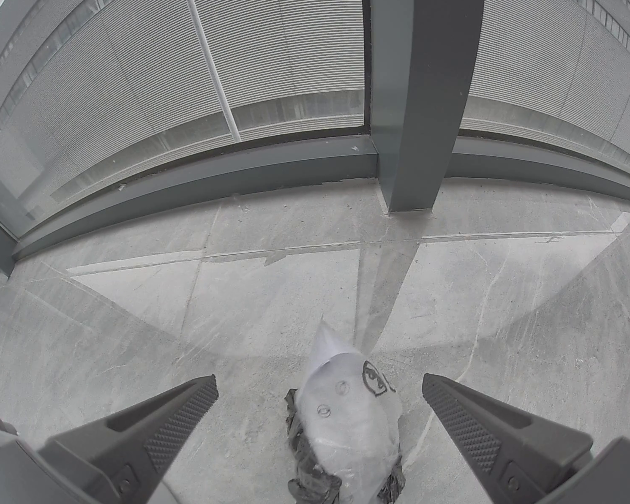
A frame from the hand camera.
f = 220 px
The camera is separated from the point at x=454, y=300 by 20.6 cm.
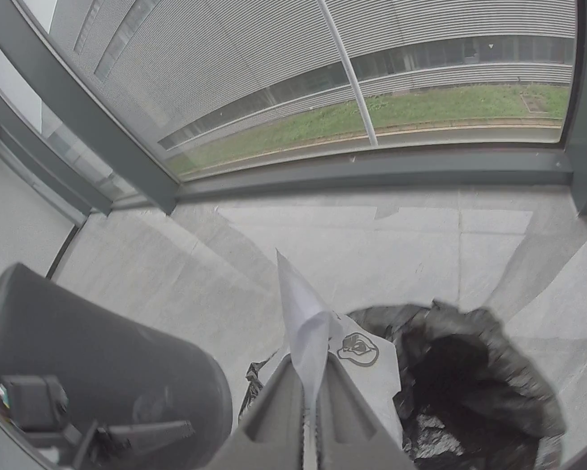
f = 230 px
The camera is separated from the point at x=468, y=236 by 37.4 cm.
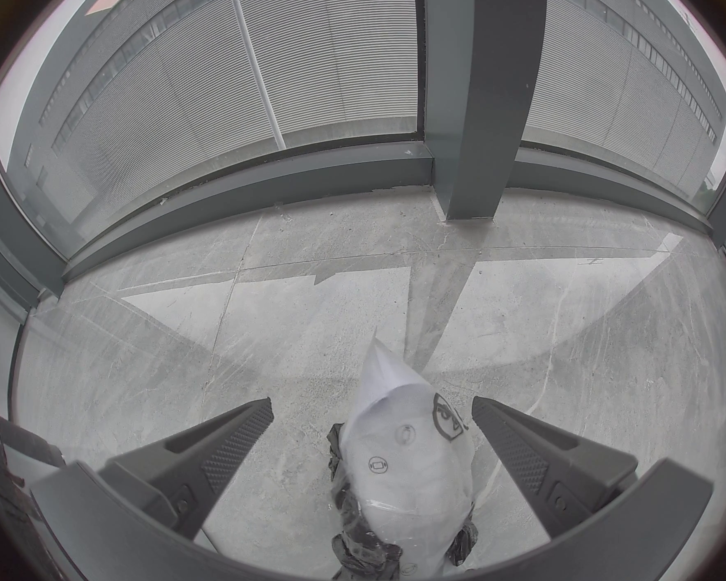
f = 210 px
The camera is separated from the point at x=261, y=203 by 29.2 cm.
